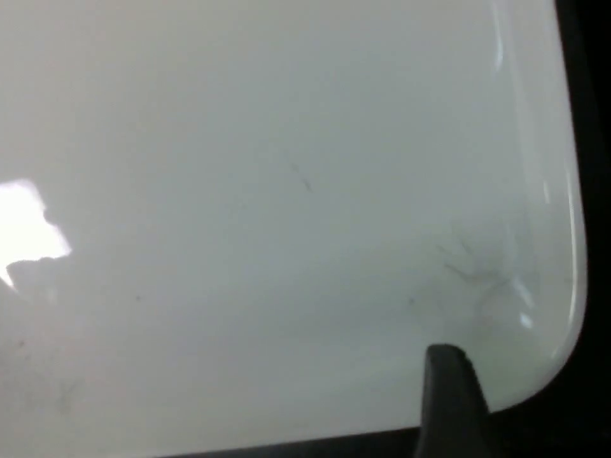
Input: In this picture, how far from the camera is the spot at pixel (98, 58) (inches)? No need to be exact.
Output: 7 in
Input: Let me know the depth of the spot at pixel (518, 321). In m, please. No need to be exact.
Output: 0.15 m
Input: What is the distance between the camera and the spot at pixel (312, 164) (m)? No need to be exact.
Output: 0.17 m
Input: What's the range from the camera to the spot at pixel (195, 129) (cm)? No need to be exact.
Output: 18 cm
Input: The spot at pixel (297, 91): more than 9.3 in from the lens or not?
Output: no
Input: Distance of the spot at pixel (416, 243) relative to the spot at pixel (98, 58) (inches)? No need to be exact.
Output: 5 in
